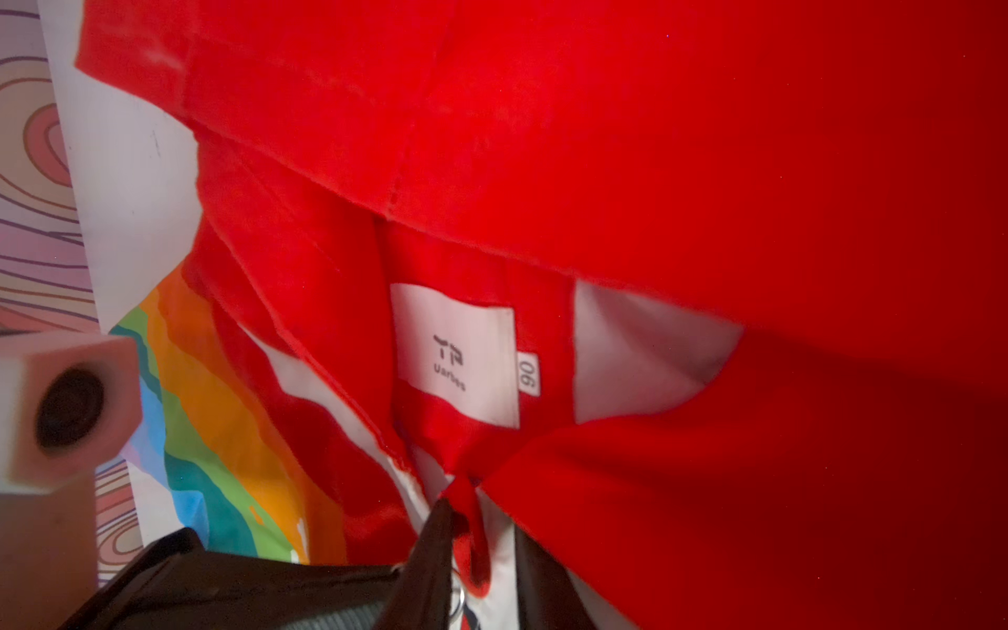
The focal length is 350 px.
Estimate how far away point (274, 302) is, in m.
0.09
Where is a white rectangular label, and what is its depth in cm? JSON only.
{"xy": [457, 355], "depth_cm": 10.2}
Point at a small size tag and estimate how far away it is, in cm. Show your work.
Location: (529, 386)
Opposite edges: (528, 352), (529, 394)
Size in pixels = sqrt((529 - 528)^2 + (394 - 352)^2) = 42 px
Real size ≈ 1.0 cm
Distance = focal length * real size / size in pixels = 350 * 1.0 / 42 = 8.3 cm
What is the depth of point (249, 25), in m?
0.07
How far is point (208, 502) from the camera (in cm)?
20.9
